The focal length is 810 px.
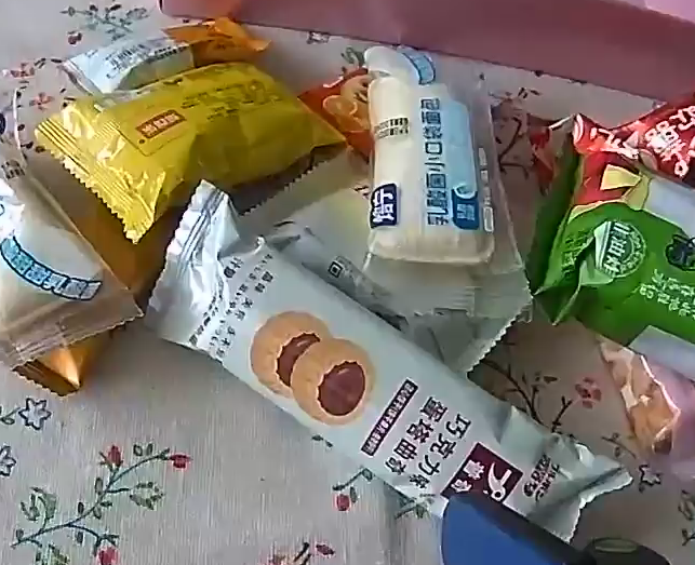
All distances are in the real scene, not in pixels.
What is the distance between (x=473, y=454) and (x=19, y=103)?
0.691 feet

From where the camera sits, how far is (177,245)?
0.760ft

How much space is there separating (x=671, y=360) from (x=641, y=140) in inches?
4.46

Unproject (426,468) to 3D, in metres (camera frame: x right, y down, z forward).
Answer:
(0.021, 0.047, 0.204)

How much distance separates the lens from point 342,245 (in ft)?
0.81

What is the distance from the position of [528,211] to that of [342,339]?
0.12 metres

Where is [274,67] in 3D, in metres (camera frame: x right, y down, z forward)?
(-0.027, -0.086, 0.314)

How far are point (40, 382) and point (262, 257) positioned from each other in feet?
0.24

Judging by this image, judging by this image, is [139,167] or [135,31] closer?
[139,167]

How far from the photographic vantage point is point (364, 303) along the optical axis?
0.23 m

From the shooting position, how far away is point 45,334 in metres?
0.21

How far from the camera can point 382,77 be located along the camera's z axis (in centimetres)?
28.5

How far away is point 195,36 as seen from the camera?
293 millimetres

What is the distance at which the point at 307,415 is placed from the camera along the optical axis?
21.4cm

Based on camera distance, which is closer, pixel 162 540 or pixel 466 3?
pixel 162 540

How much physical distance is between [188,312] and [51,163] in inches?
2.90

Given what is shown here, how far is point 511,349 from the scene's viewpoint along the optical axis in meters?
0.26

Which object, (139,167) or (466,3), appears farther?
(466,3)

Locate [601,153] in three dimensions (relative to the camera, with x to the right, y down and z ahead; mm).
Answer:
(77, -38, 233)

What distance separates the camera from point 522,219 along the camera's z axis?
0.29 metres

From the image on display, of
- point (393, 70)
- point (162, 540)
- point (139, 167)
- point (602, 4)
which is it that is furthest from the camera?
point (602, 4)

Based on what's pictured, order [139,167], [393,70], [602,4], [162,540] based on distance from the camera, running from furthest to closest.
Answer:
[602,4], [393,70], [139,167], [162,540]
